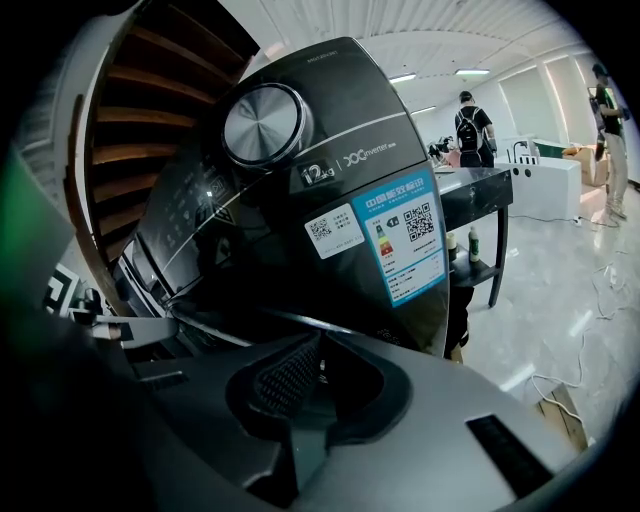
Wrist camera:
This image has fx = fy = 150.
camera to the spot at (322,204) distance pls roughly 0.109 m
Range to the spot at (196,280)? roughly 0.153 m
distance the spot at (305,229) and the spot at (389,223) roughly 0.067 m
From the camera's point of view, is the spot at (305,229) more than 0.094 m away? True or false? true
